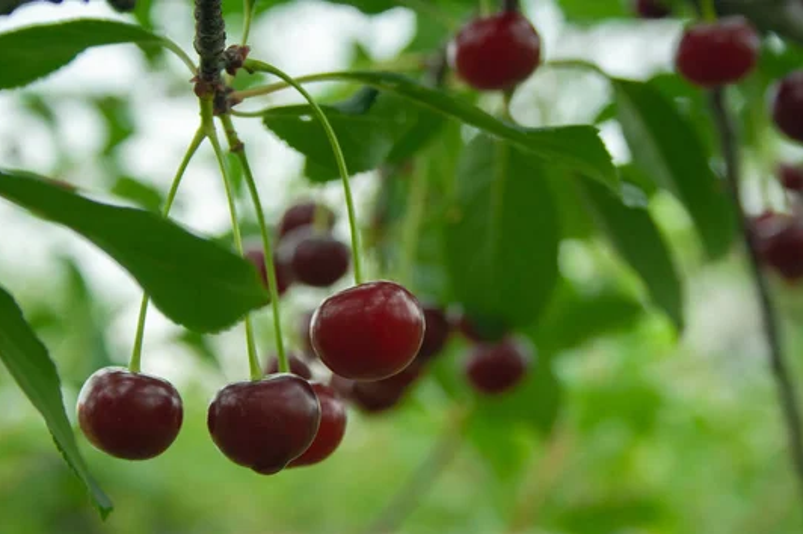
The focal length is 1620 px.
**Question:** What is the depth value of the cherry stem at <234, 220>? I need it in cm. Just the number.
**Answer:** 29.0

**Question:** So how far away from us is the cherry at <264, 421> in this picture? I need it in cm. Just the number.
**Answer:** 27.7

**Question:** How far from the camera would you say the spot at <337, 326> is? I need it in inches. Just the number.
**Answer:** 11.1

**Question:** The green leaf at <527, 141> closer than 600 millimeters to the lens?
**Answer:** yes

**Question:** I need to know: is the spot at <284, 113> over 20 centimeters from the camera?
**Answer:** yes

